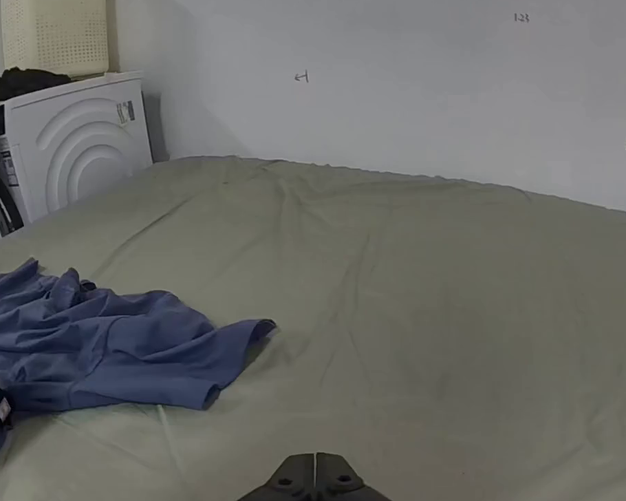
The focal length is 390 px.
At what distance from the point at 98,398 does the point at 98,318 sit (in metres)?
0.108

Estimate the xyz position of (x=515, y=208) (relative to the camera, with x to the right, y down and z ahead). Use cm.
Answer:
(44.4, -10.2, 78.5)

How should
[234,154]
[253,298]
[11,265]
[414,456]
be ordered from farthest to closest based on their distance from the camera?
1. [234,154]
2. [11,265]
3. [253,298]
4. [414,456]

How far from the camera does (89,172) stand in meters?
1.142

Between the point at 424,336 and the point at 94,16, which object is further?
the point at 94,16

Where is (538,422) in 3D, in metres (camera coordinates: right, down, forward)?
(0.204, 0.150, 0.290)

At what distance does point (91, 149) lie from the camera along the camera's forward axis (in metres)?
1.137

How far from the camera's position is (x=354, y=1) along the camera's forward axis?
0.999 metres

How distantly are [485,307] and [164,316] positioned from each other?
1.248 feet

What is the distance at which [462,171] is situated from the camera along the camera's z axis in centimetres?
107.3

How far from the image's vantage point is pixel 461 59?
0.949m

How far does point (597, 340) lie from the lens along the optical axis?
380mm

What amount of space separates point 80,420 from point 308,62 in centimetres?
113.4

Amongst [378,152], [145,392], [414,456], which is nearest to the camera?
[414,456]

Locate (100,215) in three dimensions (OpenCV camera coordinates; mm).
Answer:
(-499, -93, 836)

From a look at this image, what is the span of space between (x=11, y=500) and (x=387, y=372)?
38.1cm

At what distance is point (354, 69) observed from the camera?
1.091 metres

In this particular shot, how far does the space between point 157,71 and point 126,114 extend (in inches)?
10.54

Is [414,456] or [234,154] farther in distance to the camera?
[234,154]

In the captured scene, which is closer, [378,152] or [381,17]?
[381,17]

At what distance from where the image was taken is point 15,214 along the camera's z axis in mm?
955

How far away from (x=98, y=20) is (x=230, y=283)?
142.5cm

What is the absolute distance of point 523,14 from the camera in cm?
82.4
